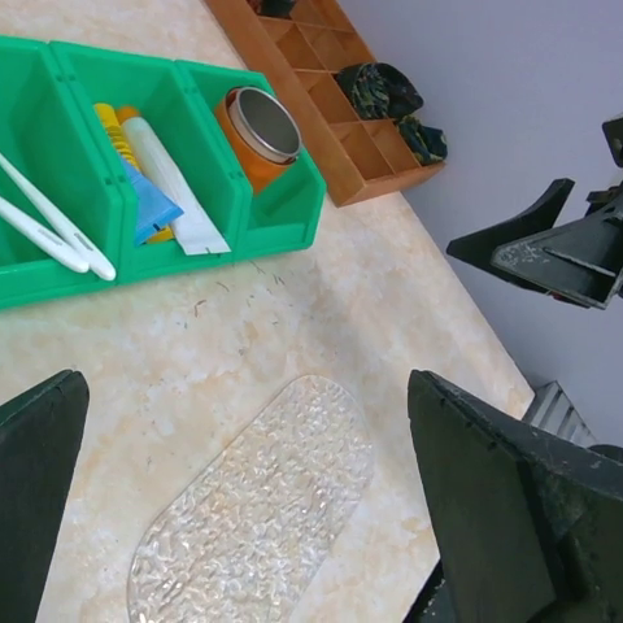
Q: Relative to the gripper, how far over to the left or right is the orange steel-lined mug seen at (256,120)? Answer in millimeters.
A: Centering the tool tip on the orange steel-lined mug seen at (256,120) calls for a sideways translation of 11 millimetres right.
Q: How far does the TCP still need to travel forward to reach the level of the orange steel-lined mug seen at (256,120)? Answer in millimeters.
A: The axial distance from the jaws to the orange steel-lined mug seen at (256,120) is 392 millimetres.
